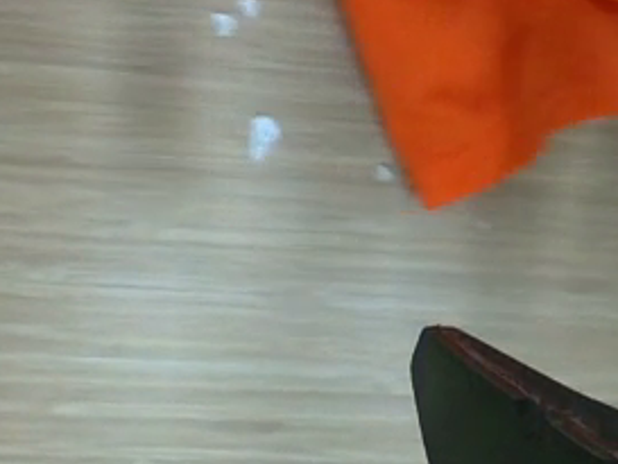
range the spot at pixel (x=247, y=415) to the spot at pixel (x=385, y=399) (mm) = 54
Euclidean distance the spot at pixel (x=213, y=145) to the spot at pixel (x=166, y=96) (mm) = 24
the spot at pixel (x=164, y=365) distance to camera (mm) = 322
